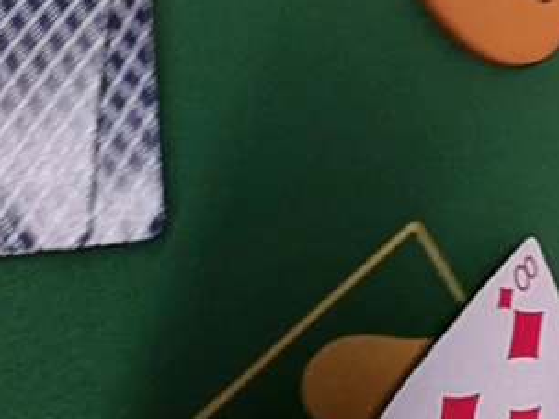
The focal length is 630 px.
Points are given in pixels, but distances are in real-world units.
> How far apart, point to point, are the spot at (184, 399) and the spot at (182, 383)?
0.3 centimeters
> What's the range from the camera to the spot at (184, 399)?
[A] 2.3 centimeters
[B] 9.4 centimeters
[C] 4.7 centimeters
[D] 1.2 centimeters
B
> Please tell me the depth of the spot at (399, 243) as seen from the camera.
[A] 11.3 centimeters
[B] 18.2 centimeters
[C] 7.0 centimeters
A
